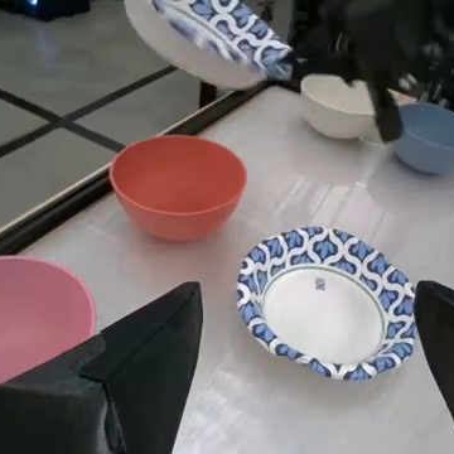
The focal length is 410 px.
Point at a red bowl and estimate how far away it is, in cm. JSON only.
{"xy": [179, 175], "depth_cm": 52.2}
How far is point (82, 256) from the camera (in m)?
0.43
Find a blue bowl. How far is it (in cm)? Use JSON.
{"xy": [450, 133], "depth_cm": 72.7}
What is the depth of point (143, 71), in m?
3.01
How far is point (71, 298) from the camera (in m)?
0.33
